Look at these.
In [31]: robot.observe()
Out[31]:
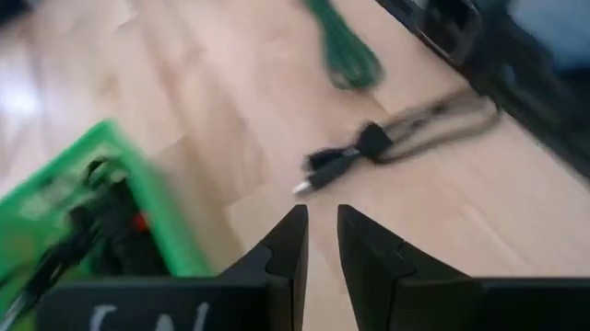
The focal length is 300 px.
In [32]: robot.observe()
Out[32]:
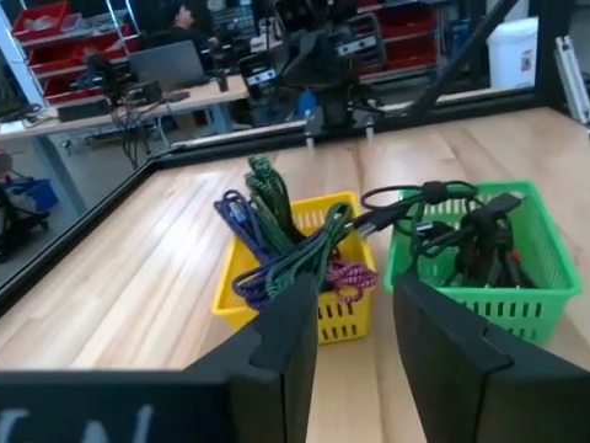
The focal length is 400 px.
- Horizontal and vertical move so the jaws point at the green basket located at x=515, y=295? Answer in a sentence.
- To point right at the green basket located at x=515, y=295, I need to shift 4.1 inches right and 2.5 inches down.
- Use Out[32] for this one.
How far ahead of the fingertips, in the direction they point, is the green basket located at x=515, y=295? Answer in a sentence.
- The gripper's remaining advance to be level with the green basket located at x=515, y=295 is 4.3 inches.
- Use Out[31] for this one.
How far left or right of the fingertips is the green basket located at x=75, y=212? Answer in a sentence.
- The lateral shift required before the jaws line up with the green basket located at x=75, y=212 is 6.3 inches left.
